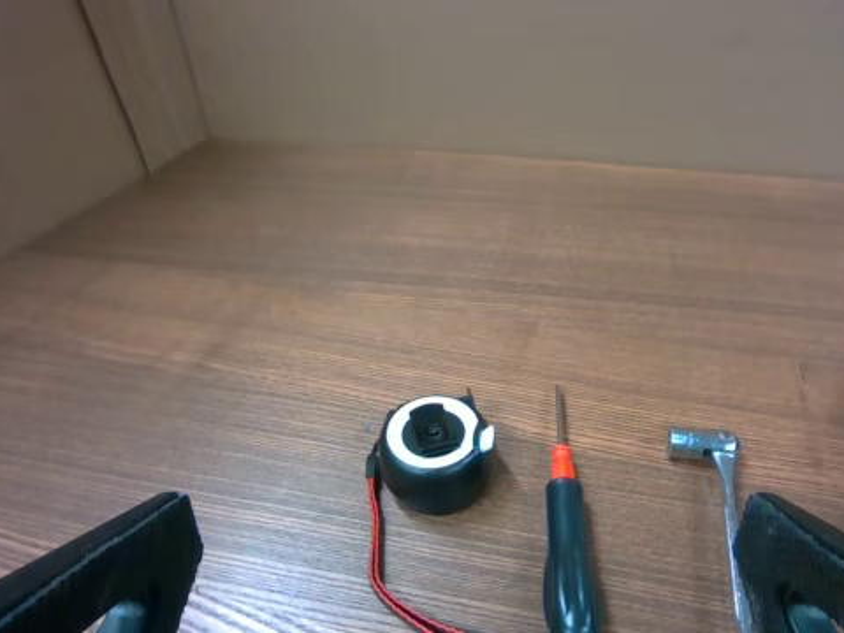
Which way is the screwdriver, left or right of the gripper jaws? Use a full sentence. To bring the tool in line with the screwdriver, nudge it right.
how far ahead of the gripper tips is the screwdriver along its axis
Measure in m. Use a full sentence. The fingertips would come level with the screwdriver after a forward move of 0.08 metres.
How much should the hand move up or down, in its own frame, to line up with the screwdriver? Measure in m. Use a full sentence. Seen from the wrist camera, the screwdriver sits off the gripper axis vertically, at 0.12 metres down.
